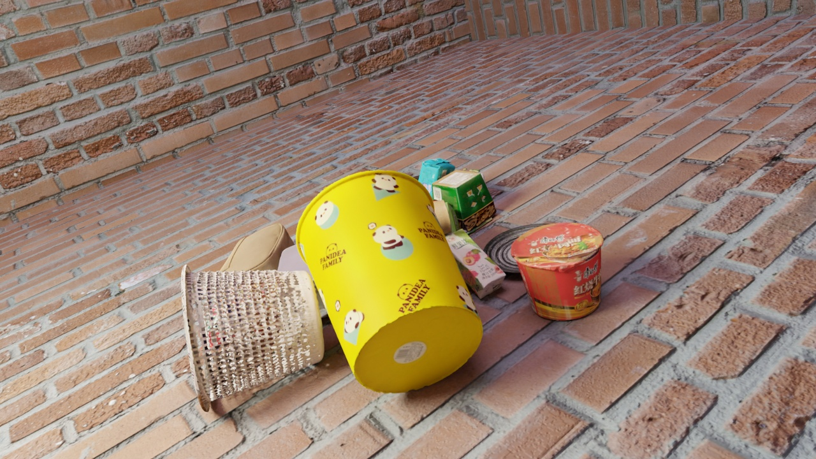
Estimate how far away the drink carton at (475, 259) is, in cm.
102.2
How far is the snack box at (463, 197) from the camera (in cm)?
127.2
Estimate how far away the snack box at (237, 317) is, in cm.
110.4
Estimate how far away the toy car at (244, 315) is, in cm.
103.4
